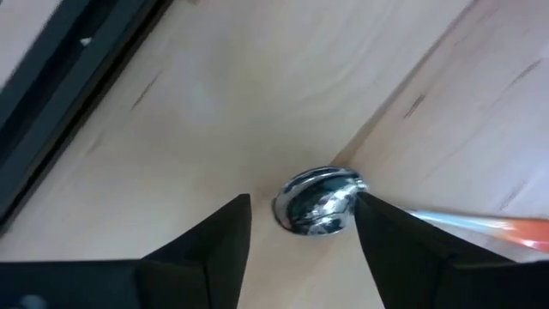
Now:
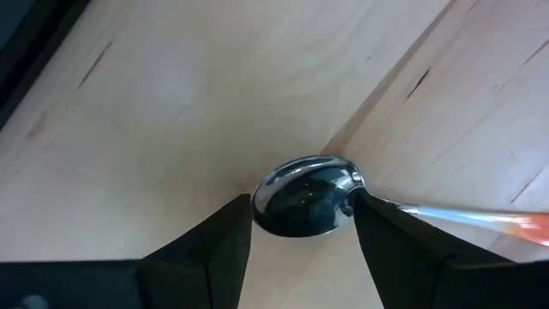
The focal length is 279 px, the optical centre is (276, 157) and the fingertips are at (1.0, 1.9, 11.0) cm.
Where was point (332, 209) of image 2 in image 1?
[338, 212]
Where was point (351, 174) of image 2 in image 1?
[356, 182]
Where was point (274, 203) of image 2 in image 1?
[292, 209]
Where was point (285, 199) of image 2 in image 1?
[300, 205]
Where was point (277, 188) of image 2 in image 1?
[294, 195]
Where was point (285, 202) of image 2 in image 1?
[300, 208]
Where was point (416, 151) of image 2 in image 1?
[415, 162]
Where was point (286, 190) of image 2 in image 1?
[301, 197]
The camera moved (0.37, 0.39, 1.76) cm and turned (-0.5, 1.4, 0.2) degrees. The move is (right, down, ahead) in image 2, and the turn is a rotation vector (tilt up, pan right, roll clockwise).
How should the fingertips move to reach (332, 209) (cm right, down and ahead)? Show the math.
In image 1: (338, 212)
Lens distortion: small
With the camera's turn undone = (338, 212) rotated by (0.5, -1.4, -0.2) degrees = (331, 209)
Shift in x = 331 - 332 = -1 px, too small to triangulate
Estimated depth: about 10.6 cm
Right of the camera = (x - centre x) * depth / focal length = (332 - 276) * 10.6 / 279 = 2.1 cm
Down from the camera = (y - centre y) * depth / focal length = (209 - 157) * 10.6 / 279 = 2.0 cm
Offset = (right, down, depth) - fingertips = (2.1, 2.0, 10.6) - (1.0, 1.9, 11.0) = (1.1, 0.1, -0.4) cm
Between the fingers? yes
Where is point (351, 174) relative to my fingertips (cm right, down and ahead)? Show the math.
In image 1: (356, 182)
Lens distortion: small
With the camera's turn undone = (356, 182) rotated by (0.5, -1.4, -0.2) degrees = (349, 179)
Shift in y = 179 - 174 = 5 px, too small to triangulate
Estimated depth: about 10.6 cm
Right of the camera = (x - centre x) * depth / focal length = (351 - 276) * 10.6 / 279 = 2.8 cm
Down from the camera = (y - centre y) * depth / focal length = (174 - 157) * 10.6 / 279 = 0.6 cm
Offset = (right, down, depth) - fingertips = (2.8, 0.6, 10.6) - (1.0, 1.9, 11.0) = (1.8, -1.3, -0.4) cm
Between the fingers? maybe
